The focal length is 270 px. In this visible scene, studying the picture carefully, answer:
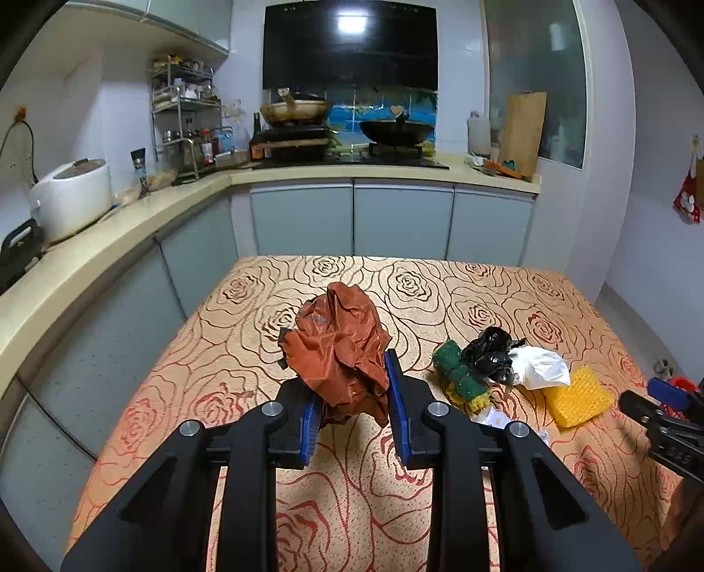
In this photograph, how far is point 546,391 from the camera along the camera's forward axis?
212 mm

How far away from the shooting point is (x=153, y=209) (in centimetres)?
48.6

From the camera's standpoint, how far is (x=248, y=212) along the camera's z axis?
2.949 feet

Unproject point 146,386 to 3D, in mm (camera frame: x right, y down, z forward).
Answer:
(-229, 105, 224)

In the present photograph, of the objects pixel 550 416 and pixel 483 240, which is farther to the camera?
pixel 483 240

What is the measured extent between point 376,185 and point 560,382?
2.689 feet

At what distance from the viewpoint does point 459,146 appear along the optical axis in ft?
4.118

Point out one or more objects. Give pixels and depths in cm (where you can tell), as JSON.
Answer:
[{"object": "crumpled rust-brown bag", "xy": [339, 347], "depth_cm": 9.0}, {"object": "stove", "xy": [353, 158]}, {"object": "rice cooker", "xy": [71, 198]}, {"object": "rose-patterned tablecloth", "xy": [312, 521], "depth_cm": 13.9}, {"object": "spice rack", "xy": [185, 118]}]

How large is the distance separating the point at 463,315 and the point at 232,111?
1.460 meters

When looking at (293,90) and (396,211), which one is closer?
(396,211)

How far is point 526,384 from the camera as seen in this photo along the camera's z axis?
8.37 inches

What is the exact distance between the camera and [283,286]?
0.400 meters

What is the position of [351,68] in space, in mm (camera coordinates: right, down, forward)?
(-1, -1054, 958)

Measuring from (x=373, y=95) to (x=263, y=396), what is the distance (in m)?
1.423

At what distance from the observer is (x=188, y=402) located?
0.218 metres

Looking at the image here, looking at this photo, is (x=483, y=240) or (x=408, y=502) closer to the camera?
(x=408, y=502)

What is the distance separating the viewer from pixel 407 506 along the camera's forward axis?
14.9 centimetres

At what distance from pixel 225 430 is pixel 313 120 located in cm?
113.1
